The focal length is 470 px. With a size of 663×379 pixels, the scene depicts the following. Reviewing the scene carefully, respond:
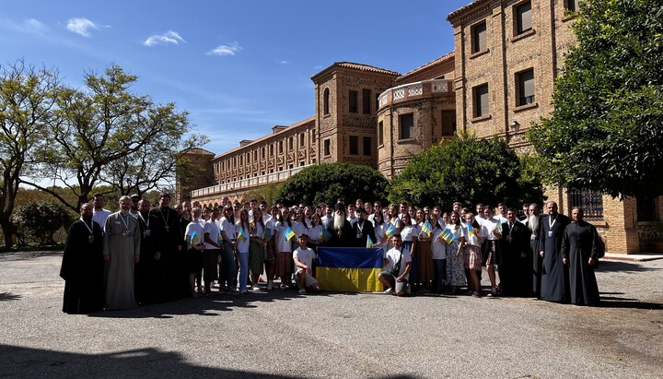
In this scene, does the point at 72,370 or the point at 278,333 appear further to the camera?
the point at 278,333

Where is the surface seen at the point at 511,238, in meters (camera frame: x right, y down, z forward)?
(3.83, 1.04, 9.91)

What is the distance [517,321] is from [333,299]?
11.7ft

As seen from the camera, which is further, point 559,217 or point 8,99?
point 8,99

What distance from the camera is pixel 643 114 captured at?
6.93 m

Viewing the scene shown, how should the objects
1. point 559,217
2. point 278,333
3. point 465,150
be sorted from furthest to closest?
point 465,150 > point 559,217 > point 278,333

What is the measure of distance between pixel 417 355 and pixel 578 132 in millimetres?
5509

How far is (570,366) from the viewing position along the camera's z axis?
5.12 meters

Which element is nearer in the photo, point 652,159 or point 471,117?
point 652,159

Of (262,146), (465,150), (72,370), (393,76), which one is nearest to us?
(72,370)

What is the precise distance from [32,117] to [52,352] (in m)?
28.3

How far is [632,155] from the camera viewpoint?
7418mm

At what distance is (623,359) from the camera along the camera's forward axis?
5.46 metres

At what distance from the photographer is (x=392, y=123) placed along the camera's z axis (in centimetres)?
2998

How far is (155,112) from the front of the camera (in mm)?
32969

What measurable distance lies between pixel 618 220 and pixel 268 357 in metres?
17.8

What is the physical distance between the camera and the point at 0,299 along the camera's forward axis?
9664 millimetres

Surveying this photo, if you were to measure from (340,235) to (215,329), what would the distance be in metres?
4.92

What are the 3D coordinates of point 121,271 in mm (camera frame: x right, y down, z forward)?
(-3908, 1522, 8641)

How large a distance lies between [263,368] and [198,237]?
5.34 m

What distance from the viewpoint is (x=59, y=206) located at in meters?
29.1

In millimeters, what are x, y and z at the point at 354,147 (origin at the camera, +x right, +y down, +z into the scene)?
(2052, -3702, 40656)

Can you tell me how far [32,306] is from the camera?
881cm
